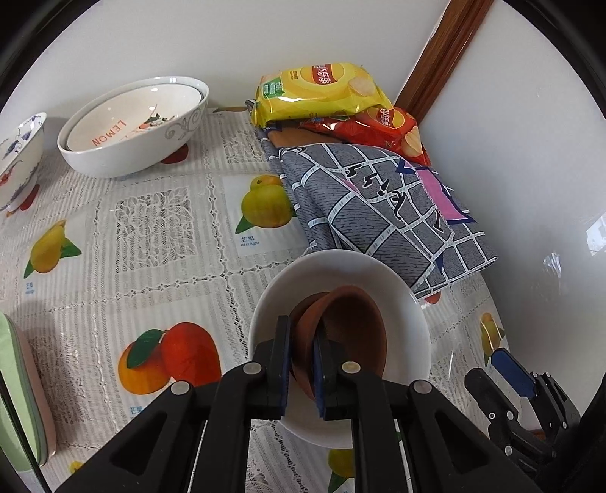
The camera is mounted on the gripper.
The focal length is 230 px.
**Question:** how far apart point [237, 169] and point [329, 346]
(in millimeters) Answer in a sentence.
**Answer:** Point [237, 169] and point [329, 346] sit about 222mm from each other.

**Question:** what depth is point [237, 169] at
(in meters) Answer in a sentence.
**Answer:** The distance from the camera to point [237, 169] is 0.241m.

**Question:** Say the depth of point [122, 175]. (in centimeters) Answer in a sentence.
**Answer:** The range from the camera to point [122, 175] is 17.8cm.

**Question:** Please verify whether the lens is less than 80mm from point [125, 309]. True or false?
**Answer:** False

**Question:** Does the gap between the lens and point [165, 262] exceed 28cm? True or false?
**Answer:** False

